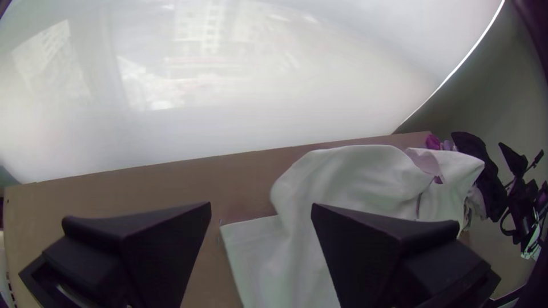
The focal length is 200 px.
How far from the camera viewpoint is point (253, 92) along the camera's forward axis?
1.555 ft

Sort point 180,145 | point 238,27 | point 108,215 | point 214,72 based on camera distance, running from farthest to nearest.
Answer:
point 180,145, point 214,72, point 238,27, point 108,215

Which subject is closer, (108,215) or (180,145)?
(108,215)

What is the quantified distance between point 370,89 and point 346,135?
0.244 m

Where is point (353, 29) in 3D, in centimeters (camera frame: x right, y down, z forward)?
(22.4, -30.9, 36.3)

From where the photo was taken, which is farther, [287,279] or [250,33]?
[250,33]

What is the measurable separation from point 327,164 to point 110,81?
17.68 inches

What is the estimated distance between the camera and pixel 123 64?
11.13 inches

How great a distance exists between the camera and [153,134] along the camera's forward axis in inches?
18.96

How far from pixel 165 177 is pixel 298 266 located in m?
0.197

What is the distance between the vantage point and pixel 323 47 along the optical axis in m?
0.402

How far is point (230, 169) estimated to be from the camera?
9.97 inches

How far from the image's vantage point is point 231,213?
0.225 metres

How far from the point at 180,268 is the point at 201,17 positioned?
0.363 metres

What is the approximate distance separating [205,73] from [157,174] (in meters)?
0.259

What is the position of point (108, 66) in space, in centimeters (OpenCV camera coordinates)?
(-29.6, -17.9, 26.9)

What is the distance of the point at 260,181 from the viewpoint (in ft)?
0.841

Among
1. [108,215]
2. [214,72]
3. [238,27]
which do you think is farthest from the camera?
[214,72]

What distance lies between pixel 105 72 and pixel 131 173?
9.77 inches

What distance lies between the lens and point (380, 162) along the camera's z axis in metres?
0.338

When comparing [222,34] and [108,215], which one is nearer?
[108,215]

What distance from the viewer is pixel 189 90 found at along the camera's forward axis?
406 millimetres

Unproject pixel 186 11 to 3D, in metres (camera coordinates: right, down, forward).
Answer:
(-0.126, -0.249, 0.250)
